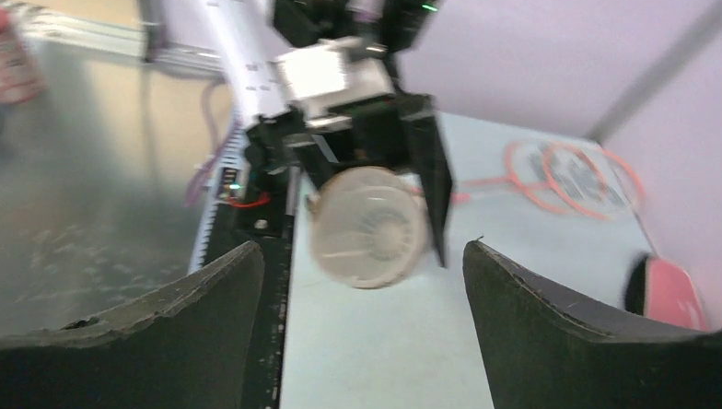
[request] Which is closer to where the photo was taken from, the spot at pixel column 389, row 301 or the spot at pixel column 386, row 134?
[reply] spot at pixel column 386, row 134
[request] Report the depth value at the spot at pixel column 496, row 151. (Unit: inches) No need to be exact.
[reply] 32
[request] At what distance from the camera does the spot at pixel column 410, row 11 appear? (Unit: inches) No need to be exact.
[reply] 11
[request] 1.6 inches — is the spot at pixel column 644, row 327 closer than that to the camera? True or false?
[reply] False.
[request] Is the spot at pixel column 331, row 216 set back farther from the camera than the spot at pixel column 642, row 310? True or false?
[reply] False.
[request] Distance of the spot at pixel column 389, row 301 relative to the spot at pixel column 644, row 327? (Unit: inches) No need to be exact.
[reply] 21
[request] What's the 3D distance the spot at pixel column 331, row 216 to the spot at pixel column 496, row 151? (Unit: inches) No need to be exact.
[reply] 27
